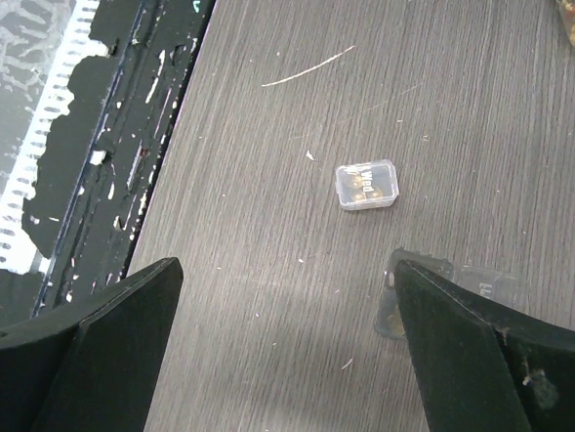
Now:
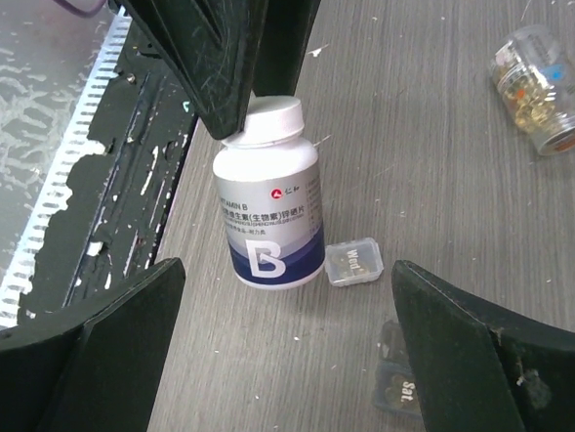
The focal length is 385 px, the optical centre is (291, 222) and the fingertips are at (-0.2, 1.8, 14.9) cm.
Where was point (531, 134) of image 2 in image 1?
out of view
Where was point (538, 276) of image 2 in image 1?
[566, 213]
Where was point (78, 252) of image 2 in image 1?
[81, 160]
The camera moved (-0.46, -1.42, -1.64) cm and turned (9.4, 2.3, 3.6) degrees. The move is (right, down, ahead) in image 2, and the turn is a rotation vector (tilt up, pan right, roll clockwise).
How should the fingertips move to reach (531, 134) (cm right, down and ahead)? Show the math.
Match in image 1: out of view, so can't triangulate
Depth by eye ≈ 29.8 cm
Right of the camera ≈ 18.8 cm
Down from the camera ≈ -6.9 cm
From the fingertips = (right, down, depth) − fingertips = (18.8, -6.9, 29.8) − (-0.2, 1.8, 14.9) = (19.0, -8.7, 14.9) cm
If I closed now, would that point be between the fingertips? no
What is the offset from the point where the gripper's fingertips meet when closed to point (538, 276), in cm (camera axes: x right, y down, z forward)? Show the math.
Match in image 1: (566, 213)
Lens distortion: small
With the camera's turn undone = (566, 213) rotated by (-9.4, -2.3, -3.6) degrees = (546, 259)
Shift in y = 259 − 276 = -17 px
Pixels from centre = 259 − 222 = 37 px
Depth = (focal length × move down − pixels from centre × move ahead) / shift = (385 × (-1.42) − 37 × (-1.64)) / (-17) = (-546.7 − (-60.68)) / (-17) = -486.02 / (-17) = 28.6 cm
Right of the camera ≈ 18.6 cm
Down from the camera ≈ 4.0 cm
From the fingertips = (right, down, depth) − fingertips = (18.6, 4.0, 28.6) − (-0.2, 1.8, 14.9) = (18.8, 2.2, 13.7) cm
If I closed now, would that point be between the fingertips? no
